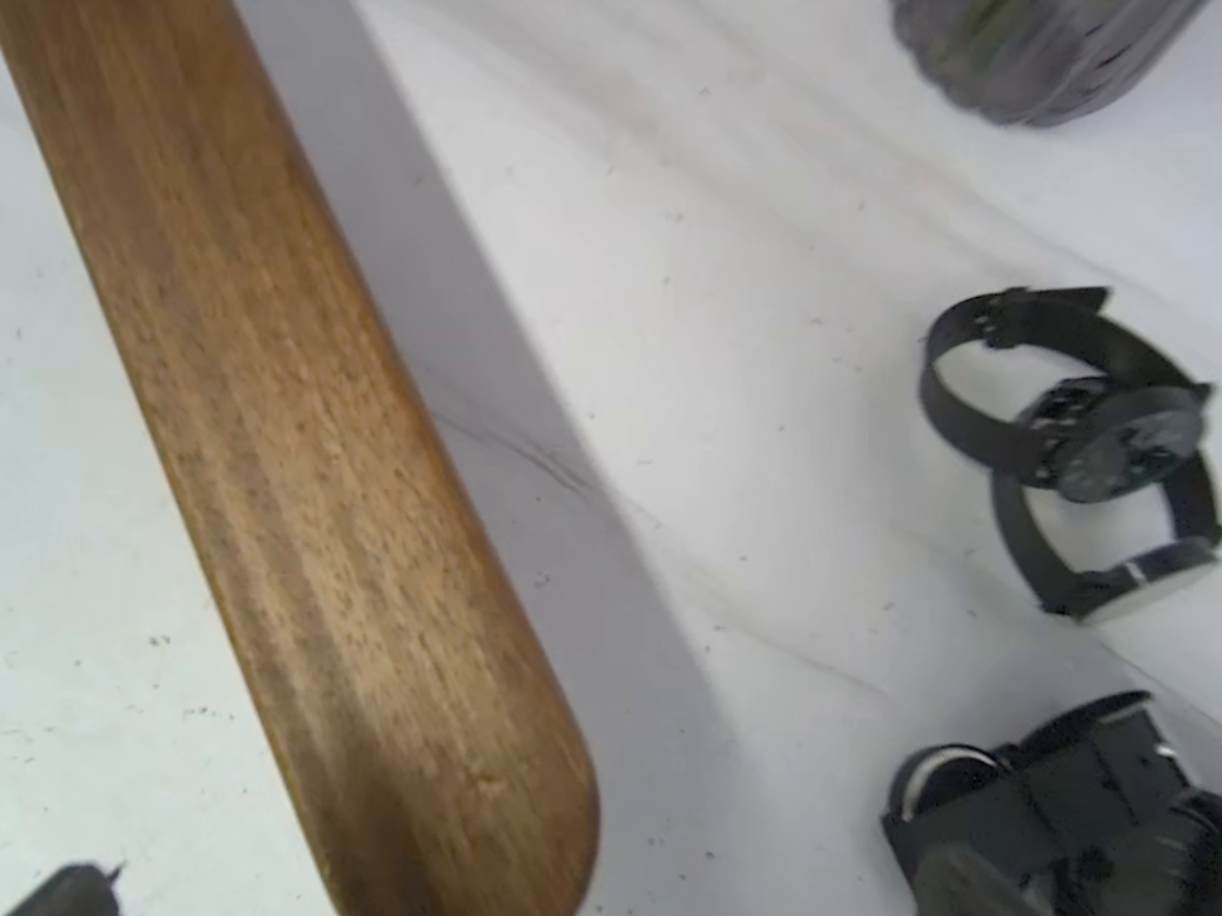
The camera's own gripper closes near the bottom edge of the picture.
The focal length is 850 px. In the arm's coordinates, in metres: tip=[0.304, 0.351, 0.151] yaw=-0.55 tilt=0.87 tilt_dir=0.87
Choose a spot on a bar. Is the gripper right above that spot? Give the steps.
Bar: at (255, 361)
Going straight down, the gripper lands at: (461, 874)
Offset right in the picture ≈ -0.042 m
Offset up in the picture ≈ 0.081 m
Picture right, in the arm's axes = (cos(yaw), sin(yaw)) = (cos(-0.55), sin(-0.55)) = (0.853, -0.523)
Picture up, in the arm's axes = (-sin(yaw), cos(yaw)) = (0.523, 0.853)
Move = offset right × picture right + offset up × picture up = -0.042 × (0.853, -0.523) + 0.081 × (0.523, 0.853) = (0.007, 0.091) m
Goal = tip + move = (0.304, 0.351) + (0.007, 0.091) = (0.311, 0.442) m
Length of the move = √(0.007² + 0.091²) = 0.091 m
Lined up (within 0.02 m)? 0.091 ≥ 0.02, so no
